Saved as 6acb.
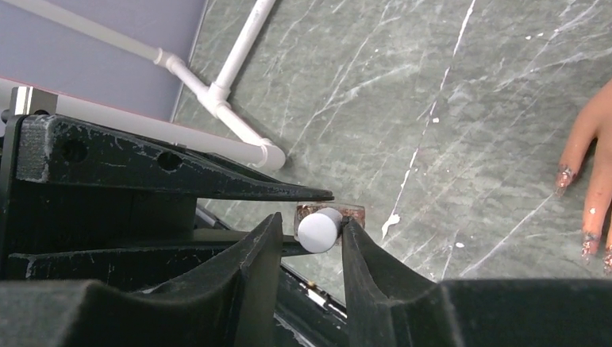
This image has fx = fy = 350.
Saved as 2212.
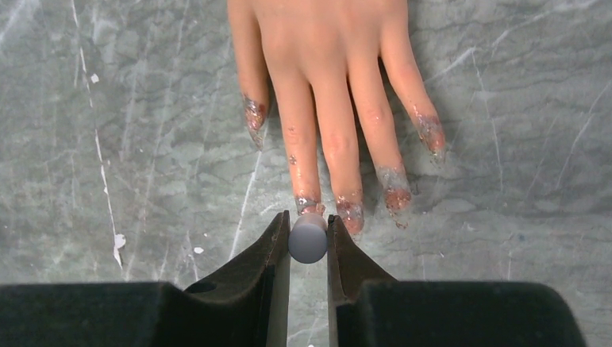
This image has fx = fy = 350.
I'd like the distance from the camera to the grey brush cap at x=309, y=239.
0.129 m
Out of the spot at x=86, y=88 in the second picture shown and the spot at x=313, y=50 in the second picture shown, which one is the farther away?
The spot at x=86, y=88 in the second picture shown
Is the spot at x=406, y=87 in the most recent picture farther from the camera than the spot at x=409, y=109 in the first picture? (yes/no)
No
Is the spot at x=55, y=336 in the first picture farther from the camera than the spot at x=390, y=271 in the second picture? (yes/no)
No
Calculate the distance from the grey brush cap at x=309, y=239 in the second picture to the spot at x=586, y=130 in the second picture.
0.130 m
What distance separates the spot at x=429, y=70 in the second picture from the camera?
0.163 m
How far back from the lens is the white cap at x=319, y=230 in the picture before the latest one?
0.135 m
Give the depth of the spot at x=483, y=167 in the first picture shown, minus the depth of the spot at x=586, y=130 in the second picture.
0.212 m
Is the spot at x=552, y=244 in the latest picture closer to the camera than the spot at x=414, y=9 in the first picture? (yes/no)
Yes
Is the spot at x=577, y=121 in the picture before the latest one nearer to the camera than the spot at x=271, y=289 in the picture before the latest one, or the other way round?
The spot at x=271, y=289 in the picture before the latest one
